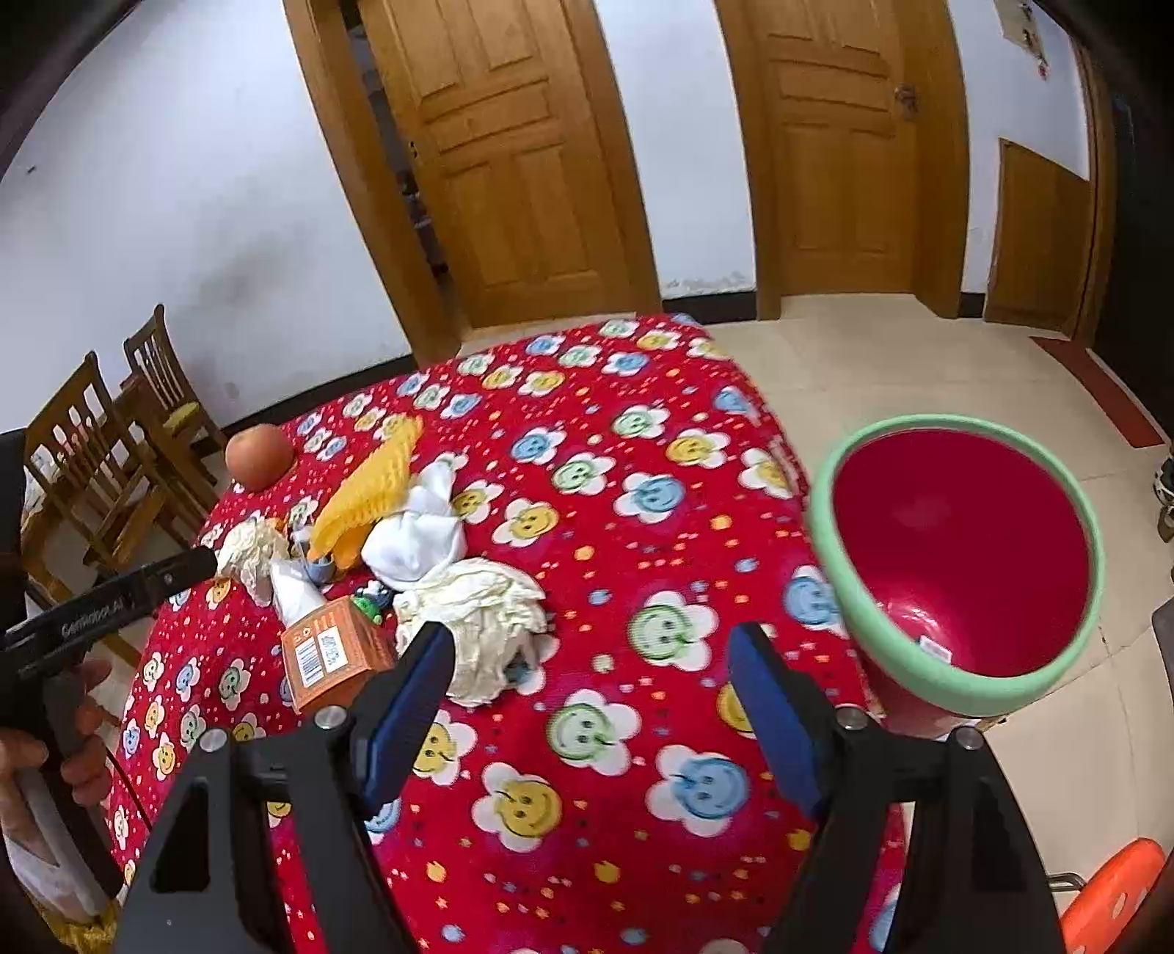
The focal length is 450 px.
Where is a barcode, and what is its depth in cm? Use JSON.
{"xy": [307, 654], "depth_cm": 16.5}
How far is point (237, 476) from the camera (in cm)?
36.1
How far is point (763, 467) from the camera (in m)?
0.25
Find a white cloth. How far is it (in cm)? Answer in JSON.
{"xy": [491, 607], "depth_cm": 18.6}
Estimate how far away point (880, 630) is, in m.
0.19
